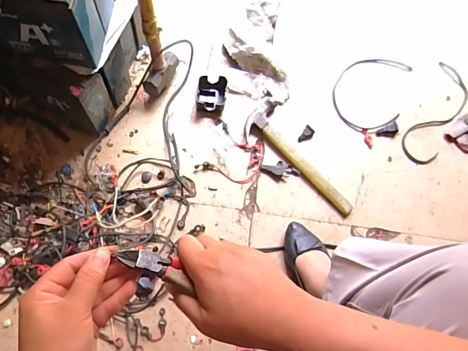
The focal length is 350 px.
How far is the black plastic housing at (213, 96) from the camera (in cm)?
85.4
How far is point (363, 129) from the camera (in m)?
0.88
